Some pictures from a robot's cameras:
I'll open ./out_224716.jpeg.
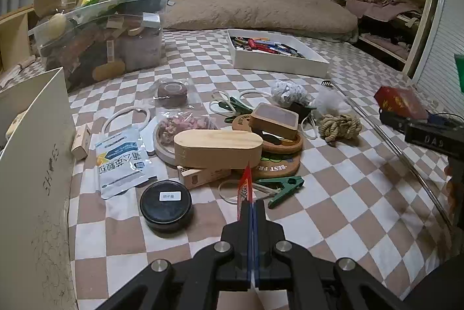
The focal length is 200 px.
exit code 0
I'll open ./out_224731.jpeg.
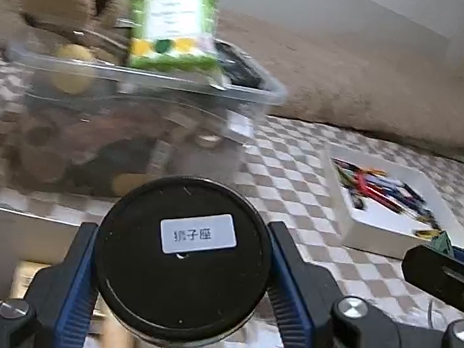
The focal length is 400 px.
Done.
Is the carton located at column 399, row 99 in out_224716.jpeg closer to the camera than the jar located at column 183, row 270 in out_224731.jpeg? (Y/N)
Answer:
N
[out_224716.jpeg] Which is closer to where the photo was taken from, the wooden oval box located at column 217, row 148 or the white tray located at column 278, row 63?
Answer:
the wooden oval box
